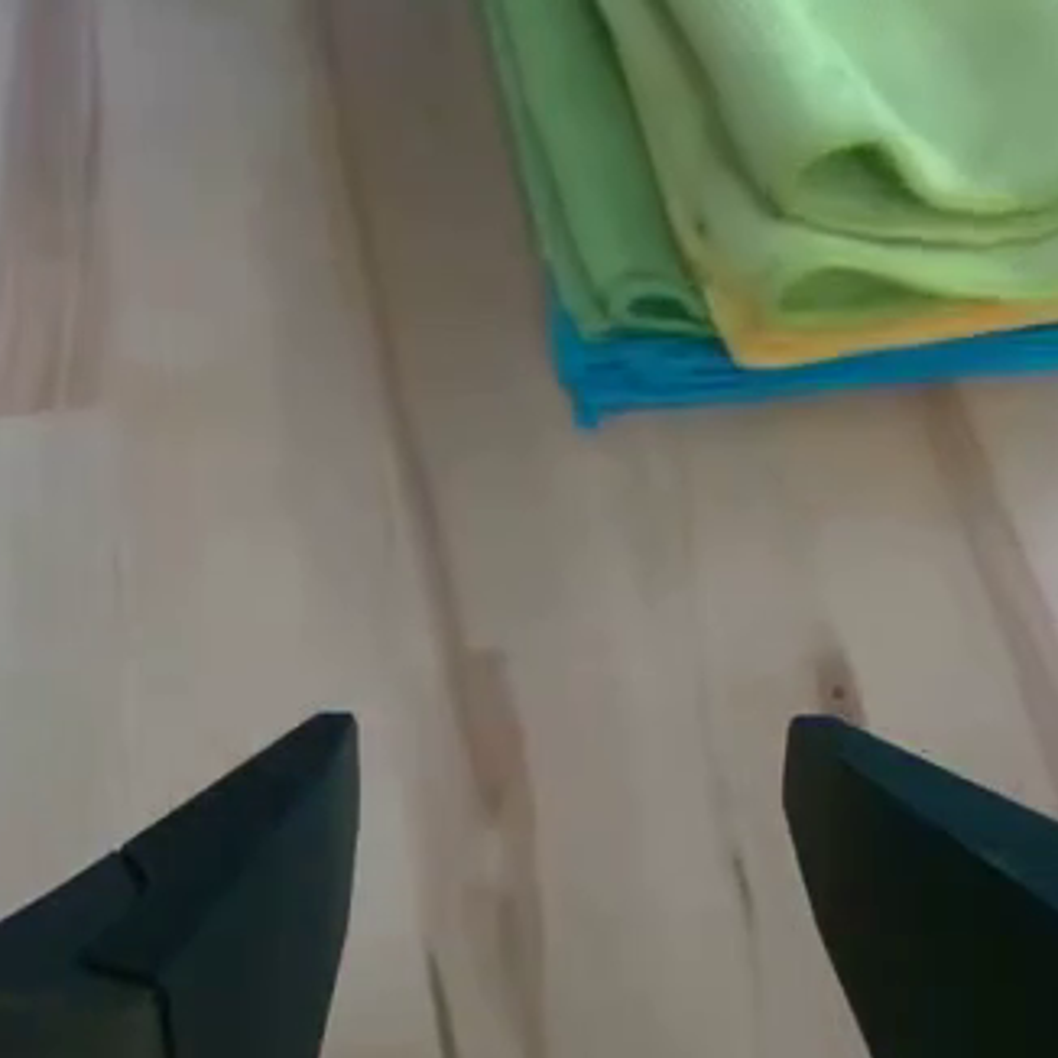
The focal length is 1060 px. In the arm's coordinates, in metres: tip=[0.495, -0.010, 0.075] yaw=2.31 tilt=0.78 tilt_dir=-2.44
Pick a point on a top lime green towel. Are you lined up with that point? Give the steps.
Top lime green towel: at (920, 147)
Spot straight below the gripper: (548, 882)
Offset right in the image ≈ 0.064 m
Offset up in the image ≈ 0.119 m
Image right, in the arm's axes = (cos(yaw), sin(yaw)) = (cos(2.31), sin(2.31)) = (-0.674, 0.739)
Image up, in the arm's axes = (-sin(yaw), cos(yaw)) = (-0.739, -0.674)
Move = offset right * image right + offset up * image up = 0.064 * (-0.674, 0.739) + 0.119 * (-0.739, -0.674) = (-0.131, -0.033) m
Goal = tip + move = (0.495, -0.010) + (-0.131, -0.033) = (0.364, -0.043) m
Length of the move = sqrt((-0.131)^2 + (-0.033)^2) = 0.135 m
Lined up (within 0.02 m)? 0.135 >= 0.02, so no
